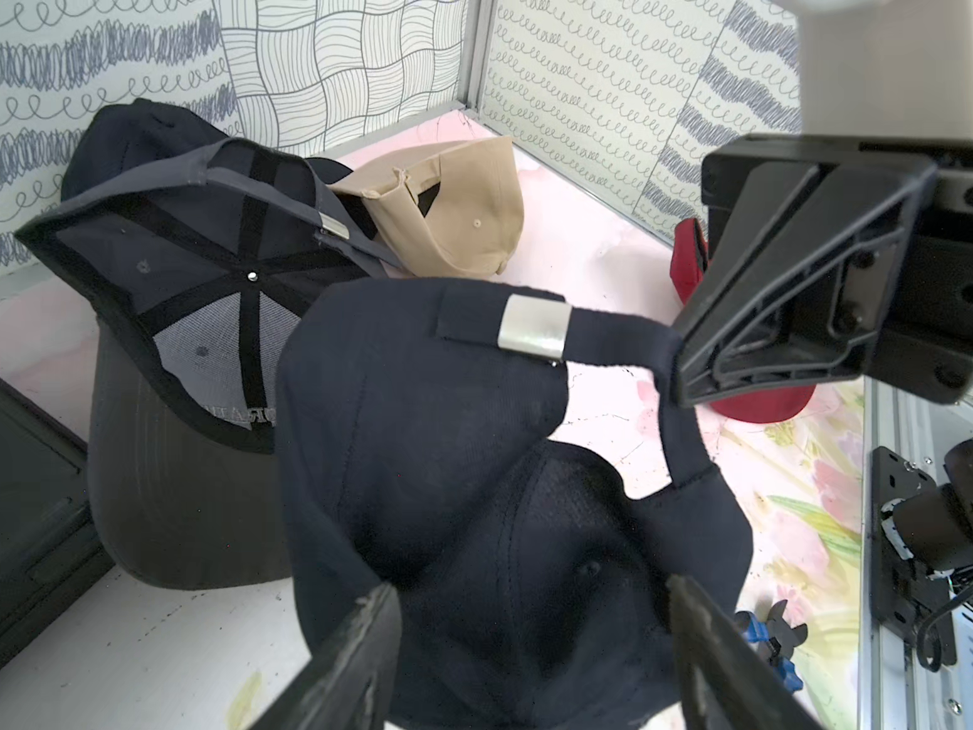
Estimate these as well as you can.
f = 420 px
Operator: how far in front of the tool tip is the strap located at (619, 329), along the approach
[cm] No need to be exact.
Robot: 5 cm
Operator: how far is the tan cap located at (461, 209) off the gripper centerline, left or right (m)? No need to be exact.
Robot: left 0.08 m
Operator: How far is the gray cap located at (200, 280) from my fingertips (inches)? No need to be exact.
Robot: 14 in
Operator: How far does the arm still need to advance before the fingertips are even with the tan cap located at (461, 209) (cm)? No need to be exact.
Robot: 43 cm
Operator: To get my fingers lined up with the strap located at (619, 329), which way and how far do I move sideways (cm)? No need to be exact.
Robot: right 2 cm
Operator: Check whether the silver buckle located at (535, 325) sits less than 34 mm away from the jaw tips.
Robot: no
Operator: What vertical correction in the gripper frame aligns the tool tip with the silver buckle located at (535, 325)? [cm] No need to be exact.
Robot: up 5 cm
